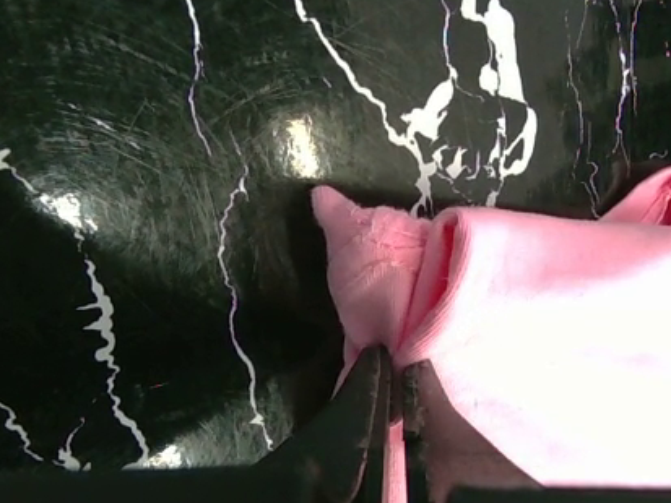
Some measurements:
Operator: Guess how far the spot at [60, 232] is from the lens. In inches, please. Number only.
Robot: 4.6
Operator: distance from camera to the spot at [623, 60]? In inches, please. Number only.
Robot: 8.2
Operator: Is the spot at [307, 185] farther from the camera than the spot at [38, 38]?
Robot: yes
